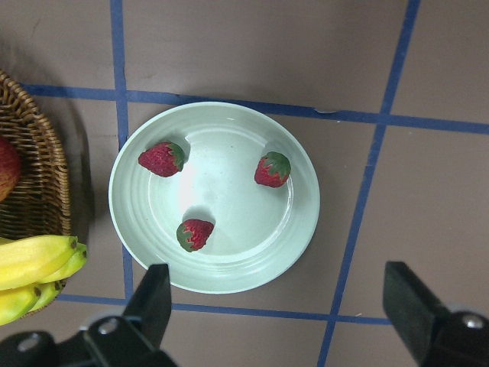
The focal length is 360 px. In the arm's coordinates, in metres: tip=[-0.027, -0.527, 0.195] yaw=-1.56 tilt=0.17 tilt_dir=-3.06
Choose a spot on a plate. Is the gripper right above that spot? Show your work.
Plate: at (265, 225)
Where the gripper would land: (264, 155)
Gap right in the image ~ 0.000 m
Gap up in the image ~ -0.078 m
Image right, in the arm's axes = (cos(yaw), sin(yaw)) = (cos(-1.56), sin(-1.56)) = (0.011, -1.000)
Image up, in the arm's axes = (-sin(yaw), cos(yaw)) = (1.000, 0.011)
Move = gap right * image right + gap up * image up = 0.000 * (0.011, -1.000) + (-0.078) * (1.000, 0.011) = (-0.078, -0.001) m
Target = tip + move = (-0.027, -0.527) + (-0.078, -0.001) = (-0.105, -0.528) m
Distance to move = sqrt((-0.078)**2 + (-0.001)**2) = 0.078 m
Lined up (within 0.02 m)? 0.078 >= 0.02, so no
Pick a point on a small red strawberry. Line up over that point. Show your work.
Small red strawberry: at (272, 172)
Where the gripper would land: (264, 155)
Gap right in the image ~ 0.006 m
Gap up in the image ~ -0.012 m
Image right, in the arm's axes = (cos(yaw), sin(yaw)) = (cos(-1.56), sin(-1.56)) = (0.011, -1.000)
Image up, in the arm's axes = (-sin(yaw), cos(yaw)) = (1.000, 0.011)
Move = gap right * image right + gap up * image up = 0.006 * (0.011, -1.000) + (-0.012) * (1.000, 0.011) = (-0.012, -0.006) m
Target = tip + move = (-0.027, -0.527) + (-0.012, -0.006) = (-0.039, -0.533) m
Distance to move = sqrt((-0.012)**2 + (-0.006)**2) = 0.013 m
Lined up already (within 0.02 m)? 0.013 < 0.02, so yes
